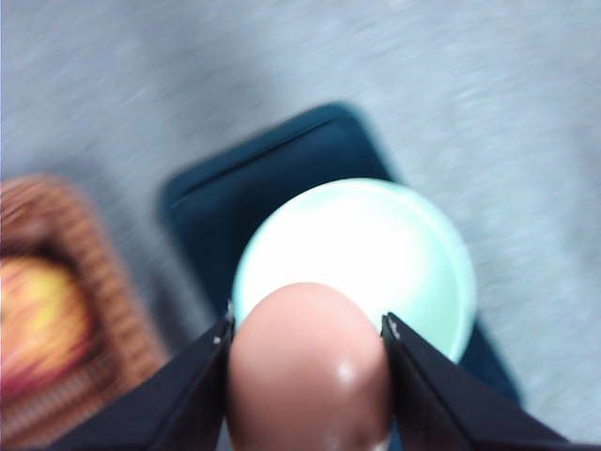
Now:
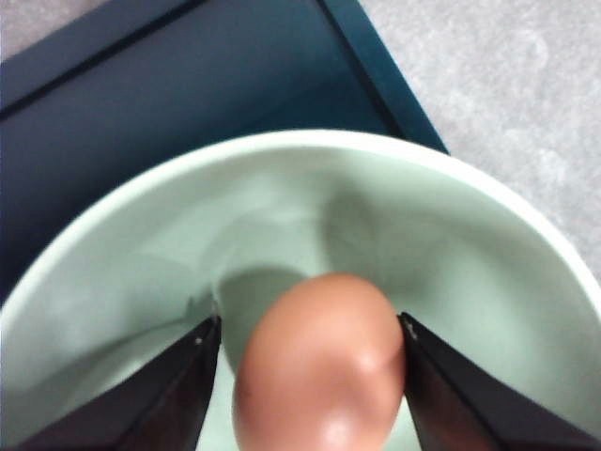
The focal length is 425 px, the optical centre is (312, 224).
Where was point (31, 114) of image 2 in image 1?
[235, 177]
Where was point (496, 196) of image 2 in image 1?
[412, 207]
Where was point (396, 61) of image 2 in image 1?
[385, 164]
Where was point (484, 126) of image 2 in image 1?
[423, 193]
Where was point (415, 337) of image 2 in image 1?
on the gripper
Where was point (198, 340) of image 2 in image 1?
on the gripper
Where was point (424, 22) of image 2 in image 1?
[397, 149]
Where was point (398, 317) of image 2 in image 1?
on the gripper
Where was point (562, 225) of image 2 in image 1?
[460, 239]
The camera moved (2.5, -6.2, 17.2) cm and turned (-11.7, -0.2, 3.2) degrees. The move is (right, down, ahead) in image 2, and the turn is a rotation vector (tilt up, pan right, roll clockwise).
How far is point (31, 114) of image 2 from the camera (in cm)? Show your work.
Match in image 1: (235, 177)
Lens distortion: small
Without the rotation = (235, 177) rotated by (11.7, 0.2, -3.2) degrees = (228, 91)
Parallax in x = 228 - 31 = 197 px
Pixels from centre = 228 - 312 = -84 px
Depth = (focal length · move right - pixels from centre · move ahead) / parallax = (425 · 2.5 - (-84) · 17.2) / 197 = (1062.5 - (-1444.8)) / 197 = 2507.3 / 197 = 12.7 cm
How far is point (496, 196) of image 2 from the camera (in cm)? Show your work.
Match in image 1: (412, 207)
Lens distortion: small
Without the rotation = (412, 207) rotated by (11.7, 0.2, -3.2) degrees = (413, 112)
Parallax in y = 112 - 196 = -84 px
Pixels from centre = 112 - 224 = -112 px
Depth = (focal length · move down - pixels from centre · move ahead) / parallax = (425 · (-6.2) - (-112) · 17.2) / (-84) = (-2635 - (-1926.4)) / (-84) = -708.6 / (-84) = 8.4 cm
